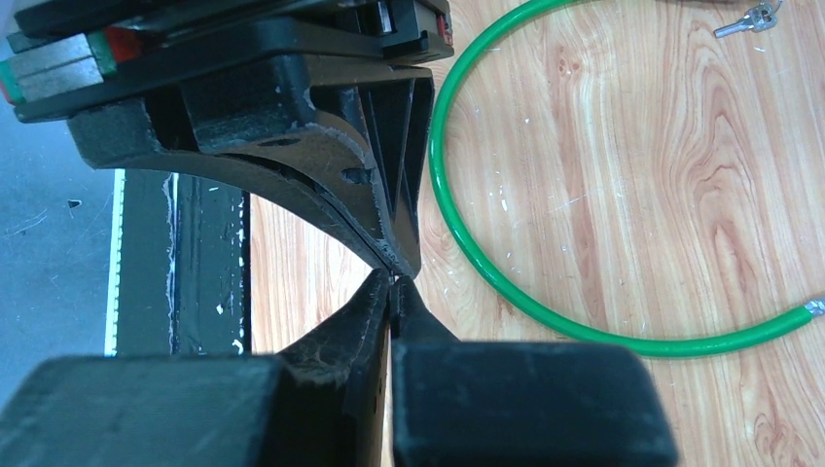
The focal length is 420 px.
<question>The small key — how far ahead of the fingertips along the approach axis? [inches] Reply in plain English.</question>
<answer>9.4 in ahead.</answer>
<question>Does the end effector need a leftward or rightward shift to align with the small key? Reply in plain English.</question>
<answer>My answer: right.</answer>
<question>how far is the glossy green hose away from the gripper tips
[inches] Reply in plain English.</question>
<answer>9.4 in in a straight line.</answer>
